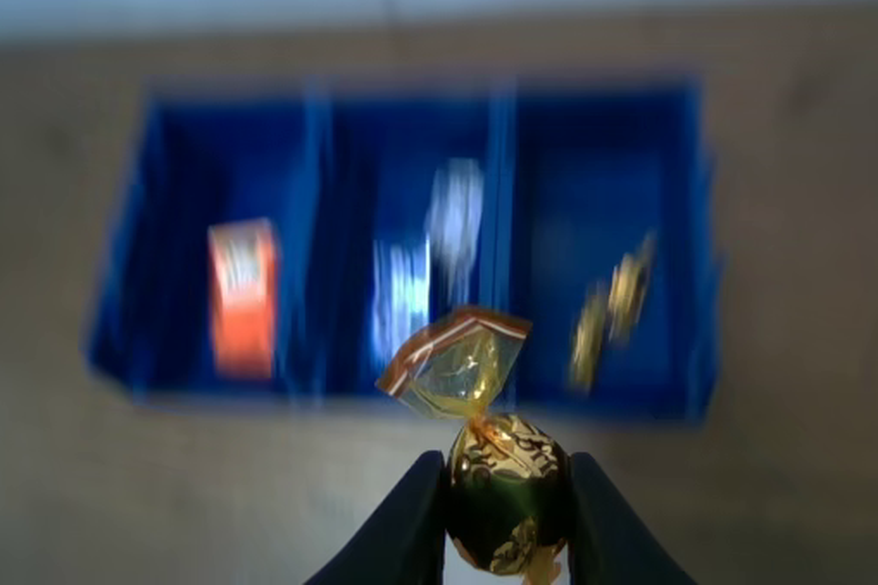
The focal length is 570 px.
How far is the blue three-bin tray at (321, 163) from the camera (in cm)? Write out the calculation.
Physical size ~ 29.5 cm
Edges: (111, 250), (711, 250)
Size in the image = 711 - 111 = 600 px
Depth = focal length * physical size / size in the image = 570 * 29.5 / 600 = 28.0 cm
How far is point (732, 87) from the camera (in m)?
0.381
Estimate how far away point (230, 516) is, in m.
0.318
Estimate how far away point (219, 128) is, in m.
0.324
